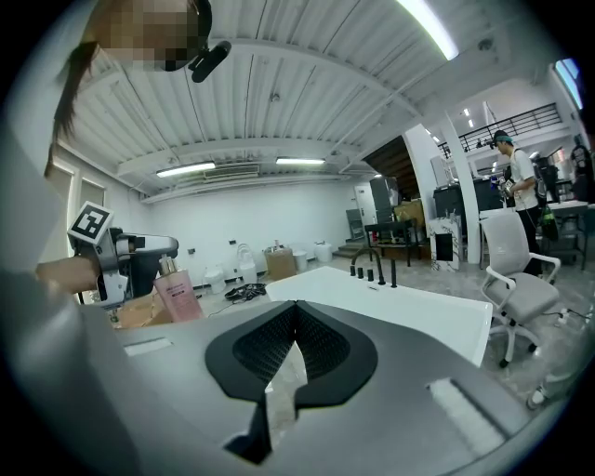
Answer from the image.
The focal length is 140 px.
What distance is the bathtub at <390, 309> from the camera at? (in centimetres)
Approximately 70.7 centimetres.
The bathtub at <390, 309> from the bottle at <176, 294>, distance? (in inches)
Approximately 39.2 inches.
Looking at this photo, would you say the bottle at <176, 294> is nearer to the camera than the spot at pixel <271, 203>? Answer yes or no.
Yes.
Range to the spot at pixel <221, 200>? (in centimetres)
Approximately 345.5 centimetres.
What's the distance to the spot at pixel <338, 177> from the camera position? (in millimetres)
Approximately 4217 millimetres.
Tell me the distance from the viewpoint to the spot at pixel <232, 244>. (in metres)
Approximately 3.491 metres.
